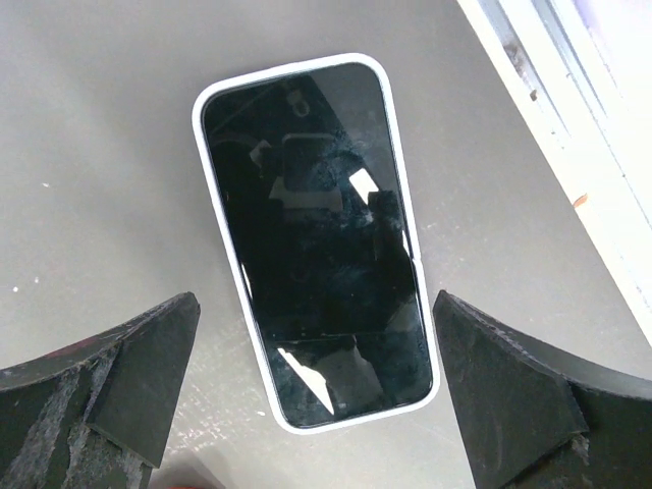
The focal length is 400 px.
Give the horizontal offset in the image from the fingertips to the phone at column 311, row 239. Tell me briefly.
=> It's 0.2 cm left.
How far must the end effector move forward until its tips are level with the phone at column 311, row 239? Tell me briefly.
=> 2.8 cm or so.
